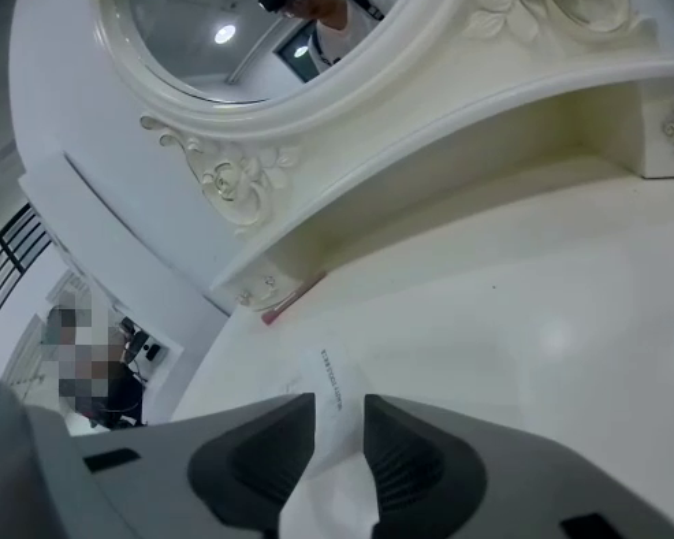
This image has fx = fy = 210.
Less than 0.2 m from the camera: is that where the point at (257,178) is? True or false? False.
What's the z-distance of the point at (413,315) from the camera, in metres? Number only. 0.138
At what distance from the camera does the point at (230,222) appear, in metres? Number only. 0.388
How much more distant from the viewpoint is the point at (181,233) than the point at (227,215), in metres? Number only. 0.208
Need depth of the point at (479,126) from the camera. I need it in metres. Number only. 0.165
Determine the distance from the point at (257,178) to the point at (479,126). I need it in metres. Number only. 0.302
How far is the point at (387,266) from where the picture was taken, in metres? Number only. 0.201
